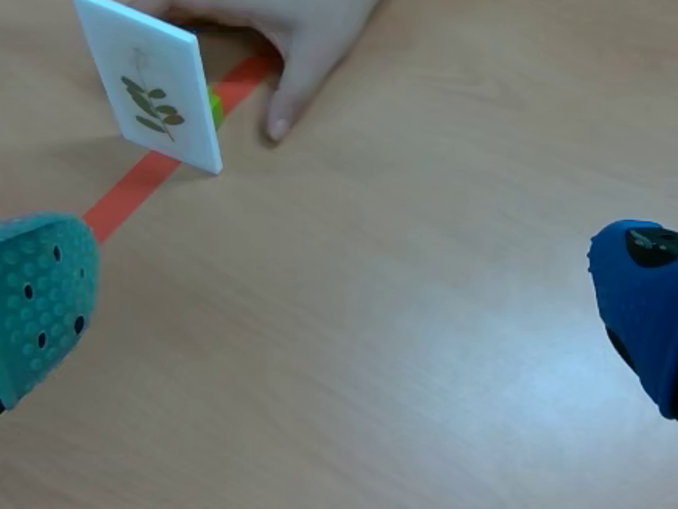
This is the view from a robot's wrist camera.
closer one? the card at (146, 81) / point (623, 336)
point (623, 336)
